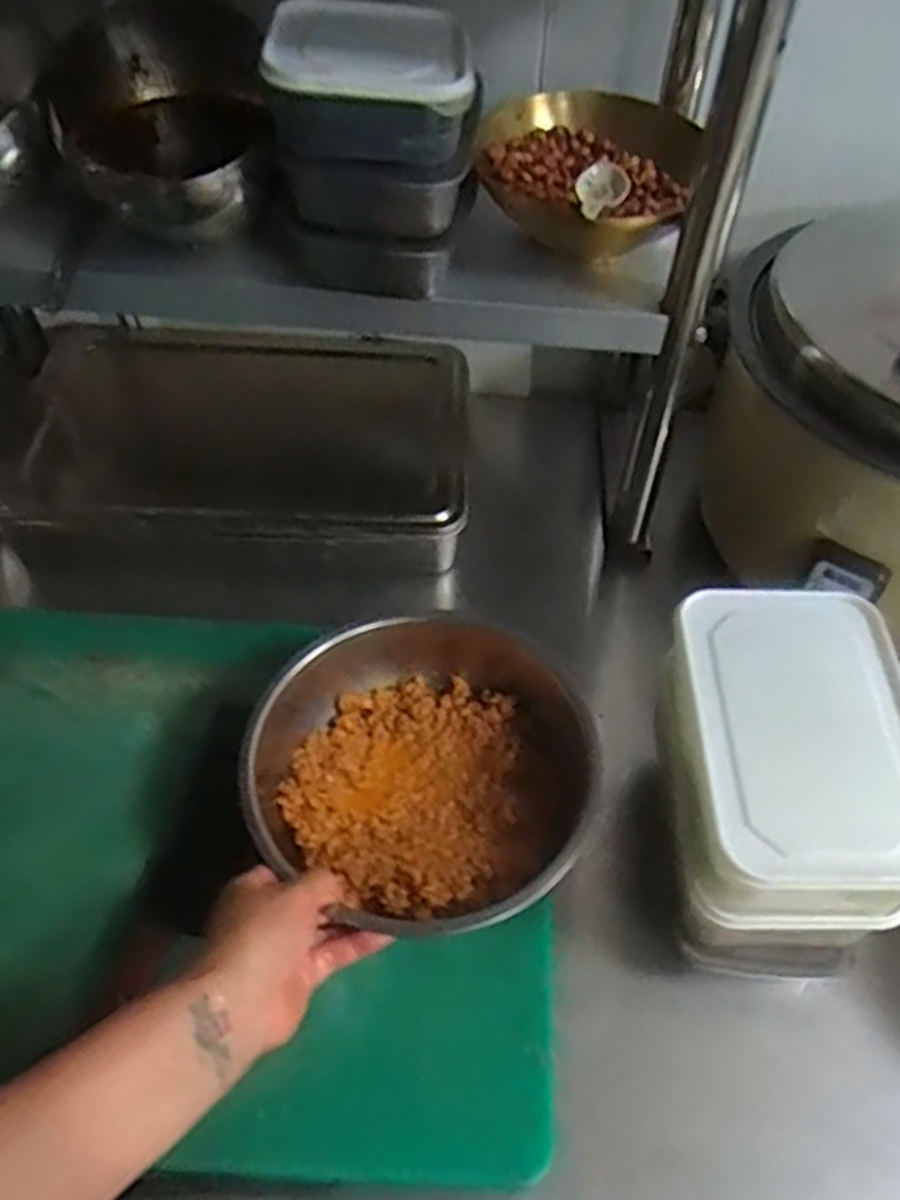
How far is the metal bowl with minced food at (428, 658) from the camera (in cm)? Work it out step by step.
Edges: (238, 775), (600, 775)
Real span ≈ 27.0 cm
Span in the image = 600 − 238 = 362 px
Focal length ≈ 900 px
Distance = focal length × real span ÷ span in the image = 900 × 27.0 ÷ 362 = 67.1 cm
